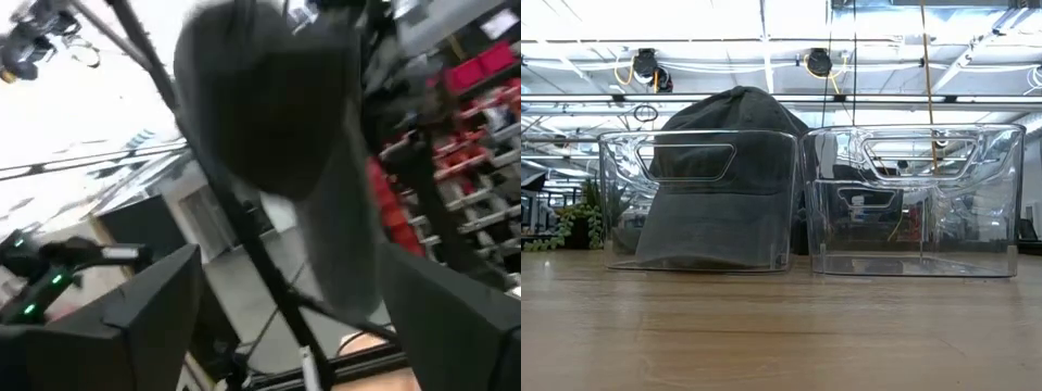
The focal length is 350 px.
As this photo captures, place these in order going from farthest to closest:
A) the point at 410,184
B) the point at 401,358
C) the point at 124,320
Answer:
the point at 401,358
the point at 410,184
the point at 124,320

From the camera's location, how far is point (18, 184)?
2.712 metres

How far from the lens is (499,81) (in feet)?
6.754

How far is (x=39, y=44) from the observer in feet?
8.846

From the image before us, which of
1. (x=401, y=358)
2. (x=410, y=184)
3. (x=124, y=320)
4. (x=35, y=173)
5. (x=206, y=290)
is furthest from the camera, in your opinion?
(x=206, y=290)

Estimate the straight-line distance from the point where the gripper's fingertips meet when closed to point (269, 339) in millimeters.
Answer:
3590

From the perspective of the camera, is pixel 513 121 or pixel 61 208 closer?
pixel 513 121

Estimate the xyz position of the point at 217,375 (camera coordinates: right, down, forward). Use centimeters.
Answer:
(-11.1, 46.3, 89.0)

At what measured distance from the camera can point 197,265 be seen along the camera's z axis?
0.098 meters

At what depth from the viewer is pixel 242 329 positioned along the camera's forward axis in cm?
361.5

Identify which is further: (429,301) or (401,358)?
(401,358)

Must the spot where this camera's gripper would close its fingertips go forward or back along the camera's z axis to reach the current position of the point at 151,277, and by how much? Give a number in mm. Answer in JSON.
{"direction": "back", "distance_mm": 30}

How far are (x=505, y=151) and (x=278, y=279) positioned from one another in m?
1.971

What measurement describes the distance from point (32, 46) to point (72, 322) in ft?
10.964

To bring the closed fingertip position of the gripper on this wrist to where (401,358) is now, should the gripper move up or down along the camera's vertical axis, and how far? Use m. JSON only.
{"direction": "down", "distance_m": 0.325}

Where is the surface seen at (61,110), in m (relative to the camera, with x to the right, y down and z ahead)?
(-1.803, -0.770, 3.107)

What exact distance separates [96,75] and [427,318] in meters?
3.886

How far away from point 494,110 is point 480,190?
0.489 meters

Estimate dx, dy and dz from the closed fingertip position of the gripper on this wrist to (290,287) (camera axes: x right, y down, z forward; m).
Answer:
(0.058, 0.187, 0.678)

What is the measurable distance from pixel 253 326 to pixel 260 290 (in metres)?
0.939

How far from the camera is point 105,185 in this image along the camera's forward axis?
355.1 cm

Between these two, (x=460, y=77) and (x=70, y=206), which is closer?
(x=460, y=77)

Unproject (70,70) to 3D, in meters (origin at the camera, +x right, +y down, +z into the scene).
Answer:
(-1.730, -1.143, 3.137)

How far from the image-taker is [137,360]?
6.2 cm

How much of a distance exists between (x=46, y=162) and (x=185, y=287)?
11.228 feet

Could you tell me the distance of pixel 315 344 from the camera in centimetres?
79.5

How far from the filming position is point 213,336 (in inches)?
35.82
